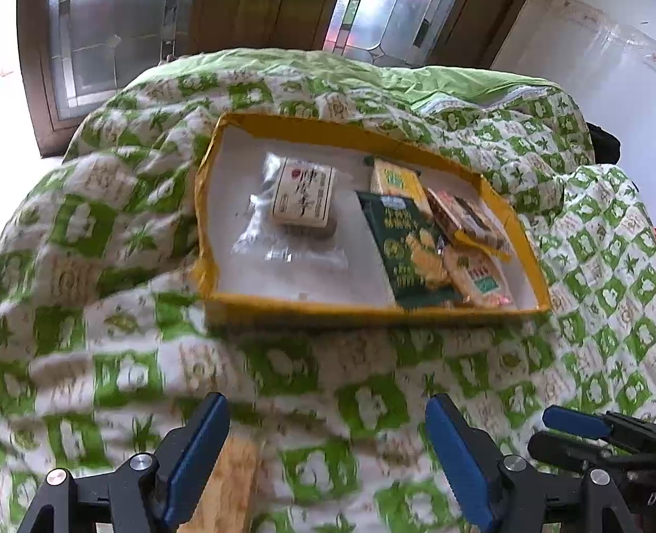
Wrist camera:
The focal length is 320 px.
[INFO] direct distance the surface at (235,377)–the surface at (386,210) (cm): 14.4
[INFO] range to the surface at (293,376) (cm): 17.9
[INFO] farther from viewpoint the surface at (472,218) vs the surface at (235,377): surface at (472,218)
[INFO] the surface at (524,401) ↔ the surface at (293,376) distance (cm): 19.9
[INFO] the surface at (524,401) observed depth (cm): 22.0
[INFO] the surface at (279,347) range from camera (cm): 18.6
